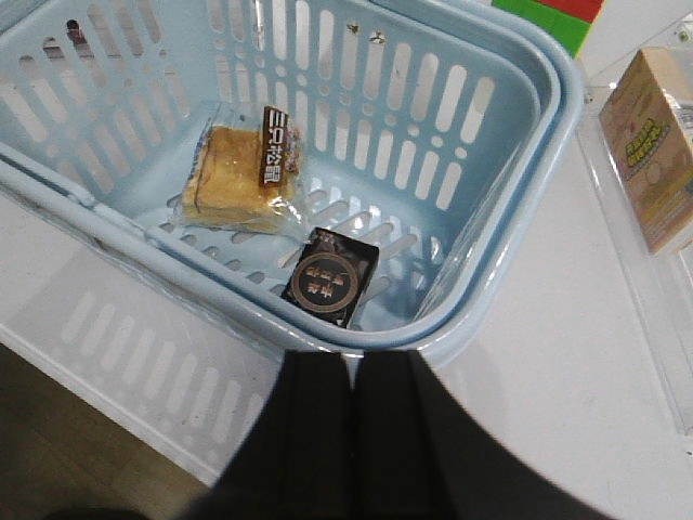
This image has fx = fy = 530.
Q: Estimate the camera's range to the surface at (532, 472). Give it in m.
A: Around 0.074 m.
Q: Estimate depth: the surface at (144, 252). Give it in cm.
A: Around 22.7 cm.
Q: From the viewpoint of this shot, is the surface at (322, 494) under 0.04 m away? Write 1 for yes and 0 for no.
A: 0
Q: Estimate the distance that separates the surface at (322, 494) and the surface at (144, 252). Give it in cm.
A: Around 17.8 cm.
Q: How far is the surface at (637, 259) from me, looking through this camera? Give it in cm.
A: Around 44.6 cm.
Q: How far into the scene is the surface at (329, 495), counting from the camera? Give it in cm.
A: Around 7.2 cm.
